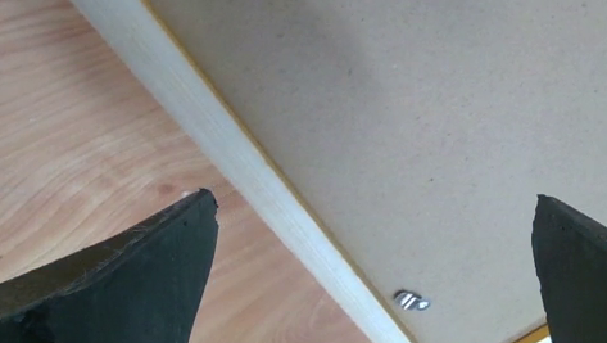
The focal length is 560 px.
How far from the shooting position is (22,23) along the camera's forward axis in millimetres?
170

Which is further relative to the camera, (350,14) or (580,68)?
(580,68)

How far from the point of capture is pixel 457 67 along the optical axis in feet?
0.643

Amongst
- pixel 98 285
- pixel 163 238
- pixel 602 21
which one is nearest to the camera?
pixel 98 285

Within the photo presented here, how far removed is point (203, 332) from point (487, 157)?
0.492 feet

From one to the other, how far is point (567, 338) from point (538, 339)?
22.0cm

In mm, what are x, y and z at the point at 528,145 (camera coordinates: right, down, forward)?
(96, -11, 227)

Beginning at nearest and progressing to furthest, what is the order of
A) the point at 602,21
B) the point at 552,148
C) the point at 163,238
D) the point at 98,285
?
the point at 98,285
the point at 163,238
the point at 602,21
the point at 552,148

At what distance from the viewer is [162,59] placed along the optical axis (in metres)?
0.173

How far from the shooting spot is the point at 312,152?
0.211m

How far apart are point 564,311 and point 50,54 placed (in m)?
0.161

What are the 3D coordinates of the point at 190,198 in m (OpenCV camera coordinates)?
(-0.027, 0.006, 0.139)

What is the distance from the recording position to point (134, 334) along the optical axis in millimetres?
104

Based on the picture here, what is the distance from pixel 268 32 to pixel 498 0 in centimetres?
8.0

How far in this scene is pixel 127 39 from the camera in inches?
6.57

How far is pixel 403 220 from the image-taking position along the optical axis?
0.241 m

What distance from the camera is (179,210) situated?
0.131 metres

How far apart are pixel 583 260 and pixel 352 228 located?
0.136 meters

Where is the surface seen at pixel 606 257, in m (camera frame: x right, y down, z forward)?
(0.056, 0.016, 0.096)

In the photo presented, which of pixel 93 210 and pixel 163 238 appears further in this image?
pixel 93 210

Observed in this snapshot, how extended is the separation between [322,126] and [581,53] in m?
0.106

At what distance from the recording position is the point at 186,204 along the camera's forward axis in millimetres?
135

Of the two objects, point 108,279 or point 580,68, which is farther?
point 580,68
